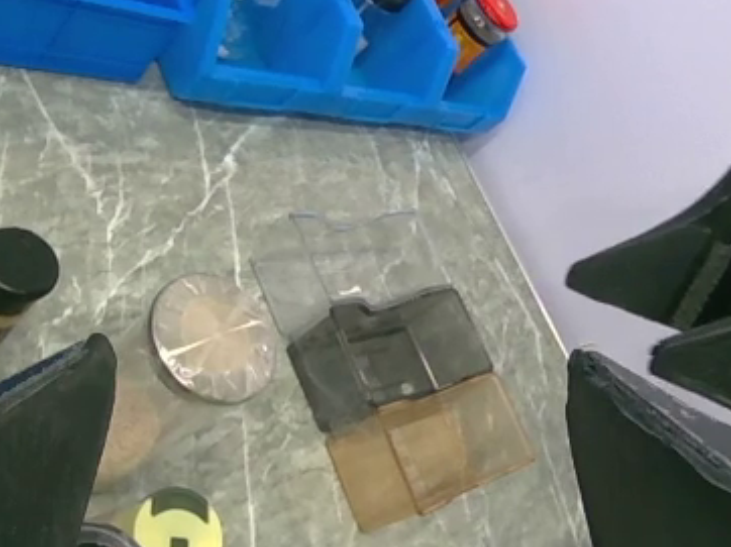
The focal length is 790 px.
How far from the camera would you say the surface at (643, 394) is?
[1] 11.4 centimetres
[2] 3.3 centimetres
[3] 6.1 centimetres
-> 1
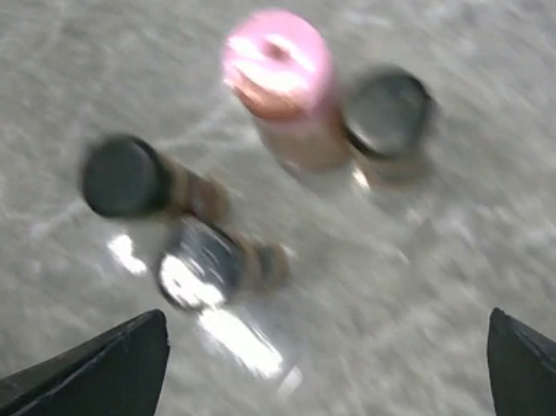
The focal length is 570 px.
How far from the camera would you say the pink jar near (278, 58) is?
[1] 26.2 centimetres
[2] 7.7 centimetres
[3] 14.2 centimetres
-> 1
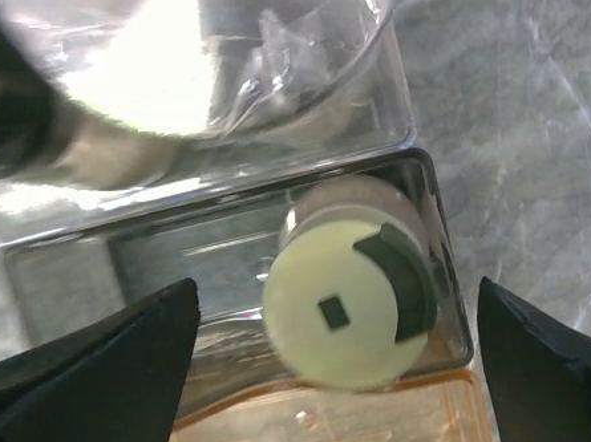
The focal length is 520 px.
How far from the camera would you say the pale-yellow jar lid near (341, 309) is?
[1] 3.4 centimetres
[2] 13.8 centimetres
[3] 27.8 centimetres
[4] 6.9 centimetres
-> 2
